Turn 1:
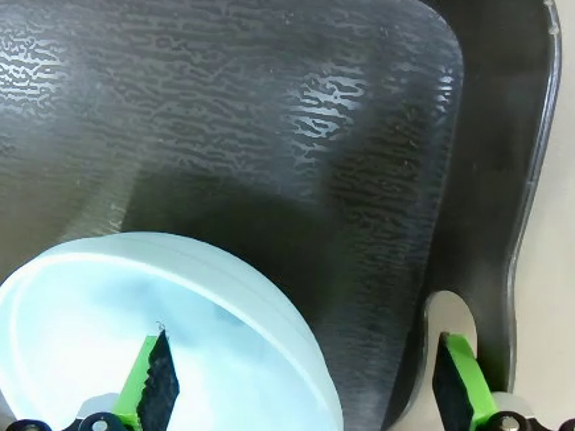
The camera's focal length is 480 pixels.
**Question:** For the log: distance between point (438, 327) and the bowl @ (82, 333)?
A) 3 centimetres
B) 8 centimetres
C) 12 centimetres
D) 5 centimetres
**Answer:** C

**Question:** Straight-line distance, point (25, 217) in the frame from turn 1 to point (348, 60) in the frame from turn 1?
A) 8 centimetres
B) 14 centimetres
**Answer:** B

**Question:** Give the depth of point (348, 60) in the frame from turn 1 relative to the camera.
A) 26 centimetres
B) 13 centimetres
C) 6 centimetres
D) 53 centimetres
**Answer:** B

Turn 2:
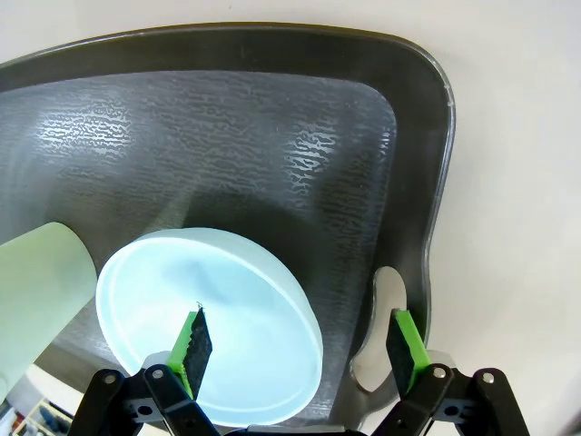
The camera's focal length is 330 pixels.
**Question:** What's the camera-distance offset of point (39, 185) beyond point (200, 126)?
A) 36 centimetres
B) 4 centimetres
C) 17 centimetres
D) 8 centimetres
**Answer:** B

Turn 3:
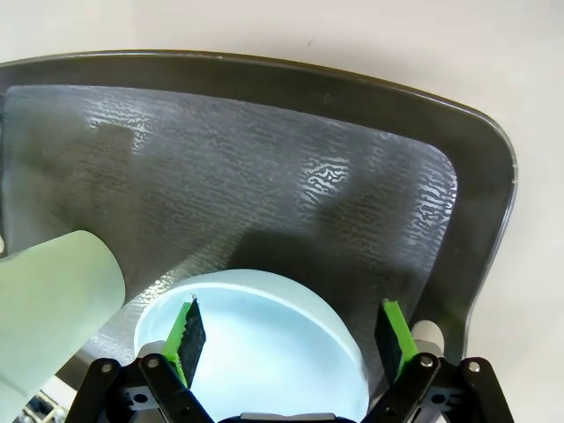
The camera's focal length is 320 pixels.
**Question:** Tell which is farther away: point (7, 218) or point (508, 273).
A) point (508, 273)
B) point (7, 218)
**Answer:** B

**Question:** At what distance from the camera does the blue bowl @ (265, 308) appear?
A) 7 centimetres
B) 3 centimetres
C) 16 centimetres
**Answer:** C

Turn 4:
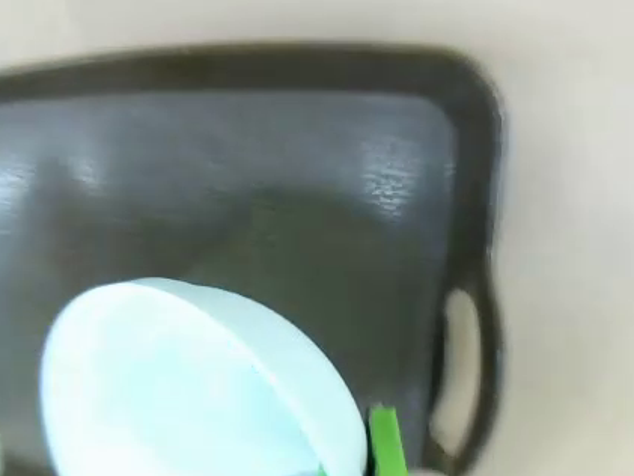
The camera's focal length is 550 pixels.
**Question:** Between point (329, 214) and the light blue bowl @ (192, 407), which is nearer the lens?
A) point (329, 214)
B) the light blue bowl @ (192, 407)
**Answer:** B

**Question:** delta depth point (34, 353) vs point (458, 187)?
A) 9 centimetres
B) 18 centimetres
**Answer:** A

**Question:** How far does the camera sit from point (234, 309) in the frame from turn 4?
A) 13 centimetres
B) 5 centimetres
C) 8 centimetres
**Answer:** A

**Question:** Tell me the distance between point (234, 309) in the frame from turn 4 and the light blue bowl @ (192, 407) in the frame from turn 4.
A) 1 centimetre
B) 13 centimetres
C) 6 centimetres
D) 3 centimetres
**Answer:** C

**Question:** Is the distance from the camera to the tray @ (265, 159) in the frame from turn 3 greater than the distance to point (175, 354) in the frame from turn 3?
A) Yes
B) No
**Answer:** A

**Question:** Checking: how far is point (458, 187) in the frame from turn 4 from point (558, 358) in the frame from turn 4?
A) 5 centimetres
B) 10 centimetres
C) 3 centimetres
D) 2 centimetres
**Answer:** B

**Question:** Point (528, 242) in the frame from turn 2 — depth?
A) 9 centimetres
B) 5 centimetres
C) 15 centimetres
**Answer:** C

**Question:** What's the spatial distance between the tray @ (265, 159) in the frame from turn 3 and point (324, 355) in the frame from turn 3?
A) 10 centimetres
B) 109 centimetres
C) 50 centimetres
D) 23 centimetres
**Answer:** A

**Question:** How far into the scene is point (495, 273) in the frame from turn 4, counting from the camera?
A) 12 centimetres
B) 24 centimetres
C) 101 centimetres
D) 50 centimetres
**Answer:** B

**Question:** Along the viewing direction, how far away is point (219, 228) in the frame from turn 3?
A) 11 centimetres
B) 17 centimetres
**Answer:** B

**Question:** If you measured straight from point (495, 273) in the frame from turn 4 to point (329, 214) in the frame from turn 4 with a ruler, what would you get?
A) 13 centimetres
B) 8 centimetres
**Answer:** B

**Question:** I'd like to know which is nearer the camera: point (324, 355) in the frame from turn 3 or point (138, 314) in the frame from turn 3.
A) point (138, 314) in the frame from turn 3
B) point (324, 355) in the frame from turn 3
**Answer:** B

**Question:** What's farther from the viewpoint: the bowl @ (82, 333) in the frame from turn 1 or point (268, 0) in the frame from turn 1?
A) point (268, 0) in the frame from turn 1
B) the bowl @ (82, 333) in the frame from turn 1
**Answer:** B

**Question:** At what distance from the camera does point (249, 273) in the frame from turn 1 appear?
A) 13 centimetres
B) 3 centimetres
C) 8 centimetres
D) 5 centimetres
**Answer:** A

